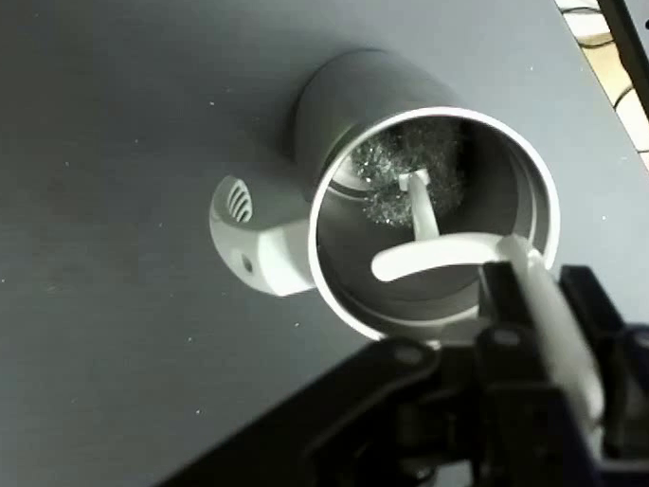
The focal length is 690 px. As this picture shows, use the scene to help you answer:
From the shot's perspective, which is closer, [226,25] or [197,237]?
[226,25]

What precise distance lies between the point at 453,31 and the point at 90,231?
0.262 m

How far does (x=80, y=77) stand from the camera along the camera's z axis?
1.417ft

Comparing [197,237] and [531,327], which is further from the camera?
[197,237]

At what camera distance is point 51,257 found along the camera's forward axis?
18.40 inches

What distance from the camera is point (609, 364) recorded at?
0.126 meters

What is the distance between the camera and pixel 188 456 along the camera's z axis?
0.520m

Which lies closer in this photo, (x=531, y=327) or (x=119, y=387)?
(x=531, y=327)

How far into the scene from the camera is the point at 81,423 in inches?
19.94

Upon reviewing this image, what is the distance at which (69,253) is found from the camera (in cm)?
46.7

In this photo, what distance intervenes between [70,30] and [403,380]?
378 mm

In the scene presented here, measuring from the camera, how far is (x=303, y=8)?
0.422m

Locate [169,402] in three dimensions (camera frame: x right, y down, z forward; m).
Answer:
(-0.106, 0.111, 0.505)

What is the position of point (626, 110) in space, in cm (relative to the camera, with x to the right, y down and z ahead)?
(23.3, -10.3, 51.1)

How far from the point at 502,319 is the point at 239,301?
1.172 feet

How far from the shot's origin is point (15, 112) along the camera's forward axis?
43.8 centimetres

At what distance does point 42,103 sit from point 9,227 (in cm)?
8.2
